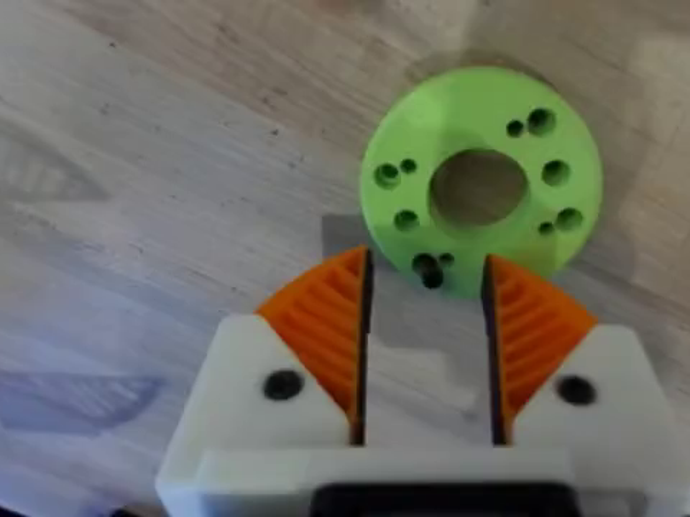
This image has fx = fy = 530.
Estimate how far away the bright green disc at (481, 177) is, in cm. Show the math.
Real span ≈ 8.9 cm
Edge pixels: (362, 209), (597, 148)
Span in the image = sqrt((597 - 362)^2 + (209 - 148)^2) = 243 px
Distance from the camera = focal length * real span / span in the image = 530 * 8.9 / 243 = 19.4 cm
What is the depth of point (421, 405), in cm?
26.7
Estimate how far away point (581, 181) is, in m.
0.191
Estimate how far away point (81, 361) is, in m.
0.268
